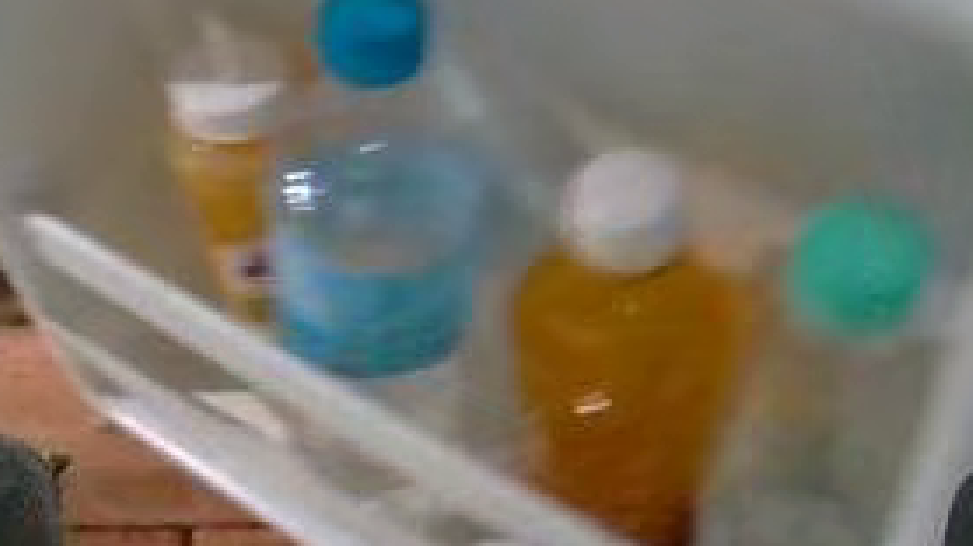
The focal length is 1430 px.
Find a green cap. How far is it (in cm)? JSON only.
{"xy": [862, 264], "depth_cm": 32.4}
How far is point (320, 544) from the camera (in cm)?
51.4
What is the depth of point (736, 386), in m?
0.390
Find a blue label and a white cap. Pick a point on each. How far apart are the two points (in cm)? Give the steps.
Blue label: at (372, 313), depth ≈ 42.4 cm
White cap: at (624, 211), depth ≈ 35.9 cm
Offset across the image ≈ 6.9 cm
Depth offset = 42.4 - 35.9 = 6.5 cm
Straight-line distance = sqrt(offset across the image^2 + depth offset^2) = sqrt(6.9^2 + 6.5^2) = 9.5 cm
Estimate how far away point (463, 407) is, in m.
0.444
